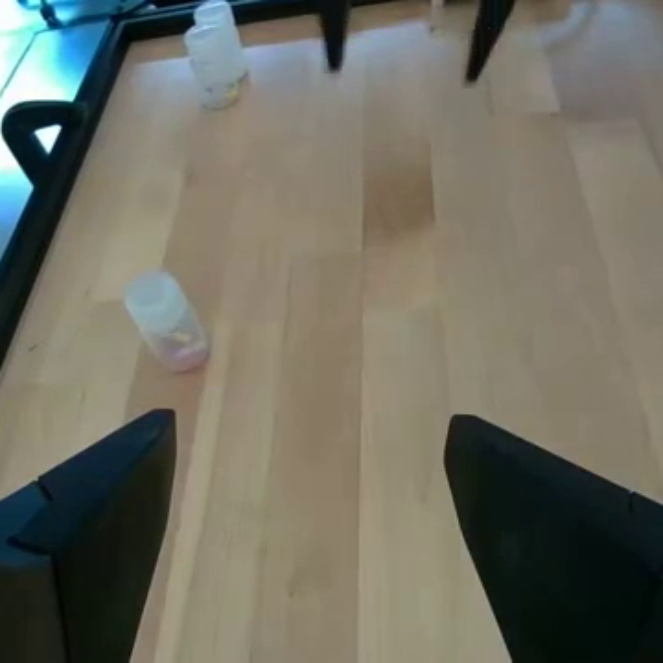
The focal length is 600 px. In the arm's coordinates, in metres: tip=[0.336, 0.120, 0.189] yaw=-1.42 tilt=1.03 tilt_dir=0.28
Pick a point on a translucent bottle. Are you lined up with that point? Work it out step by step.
Translucent bottle: pixel (162, 312)
Where the gripper would land, going straight down: (379, 651)
Offset right in the image ≈ -0.094 m
Offset up in the image ≈ 0.161 m
Image right, in the arm's axes = (cos(yaw), sin(yaw)) = (cos(-1.42), sin(-1.42)) = (0.150, -0.989)
Image up, in the arm's axes = (-sin(yaw), cos(yaw)) = (0.989, 0.150)
Move = offset right · image right + offset up · image up = -0.094 · (0.150, -0.989) + 0.161 · (0.989, 0.150) = (0.145, 0.117) m
New position = tip + move = (0.336, 0.120) + (0.145, 0.117) = (0.481, 0.237) m
Distance to move = √(0.145² + 0.117²) = 0.186 m
Lined up (within 0.02 m)? 0.186 ≥ 0.02, so no
